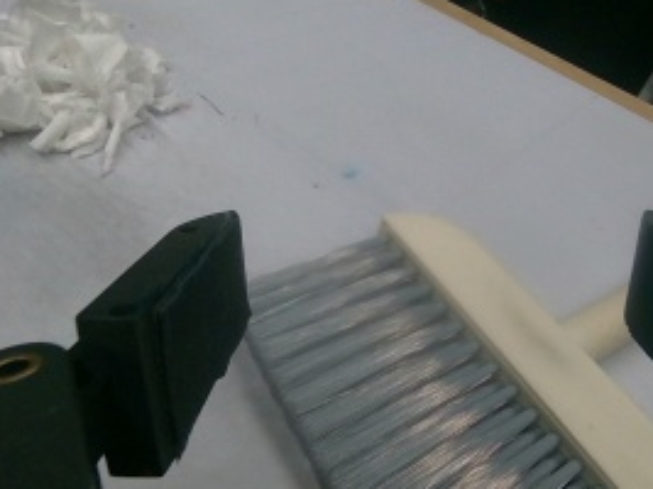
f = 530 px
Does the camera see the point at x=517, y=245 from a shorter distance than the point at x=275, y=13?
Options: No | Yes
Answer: Yes
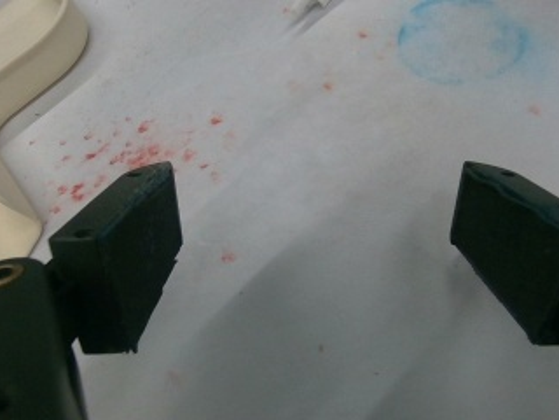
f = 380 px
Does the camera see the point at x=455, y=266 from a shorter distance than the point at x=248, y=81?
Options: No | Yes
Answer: Yes
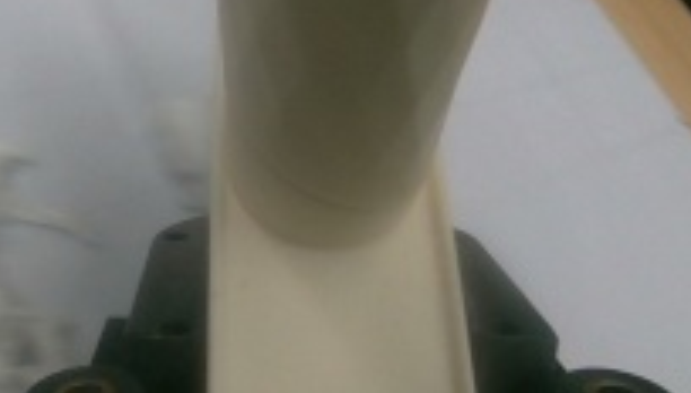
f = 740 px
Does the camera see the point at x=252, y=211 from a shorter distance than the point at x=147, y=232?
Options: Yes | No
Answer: Yes
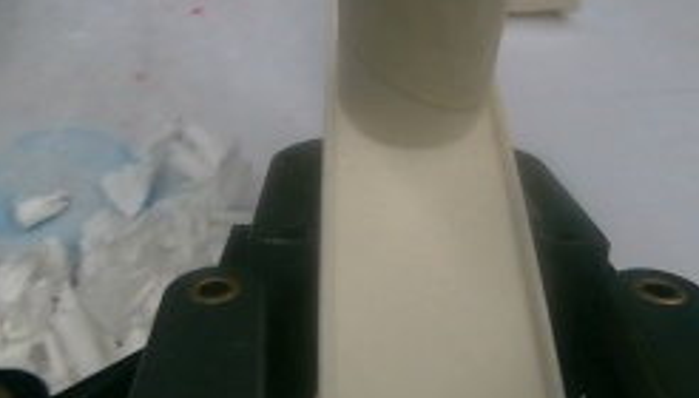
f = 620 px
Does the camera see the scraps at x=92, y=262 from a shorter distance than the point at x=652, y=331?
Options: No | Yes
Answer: No
